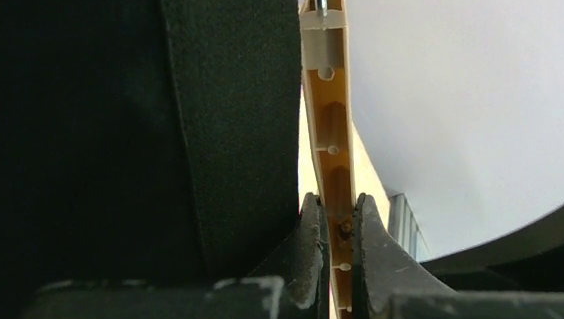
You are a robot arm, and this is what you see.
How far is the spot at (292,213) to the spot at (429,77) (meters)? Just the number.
0.558
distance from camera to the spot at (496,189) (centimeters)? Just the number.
67.3
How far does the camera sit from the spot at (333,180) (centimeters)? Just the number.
12.7
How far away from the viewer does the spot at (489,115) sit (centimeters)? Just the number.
61.3
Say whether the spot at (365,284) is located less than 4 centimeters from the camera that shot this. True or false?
False.
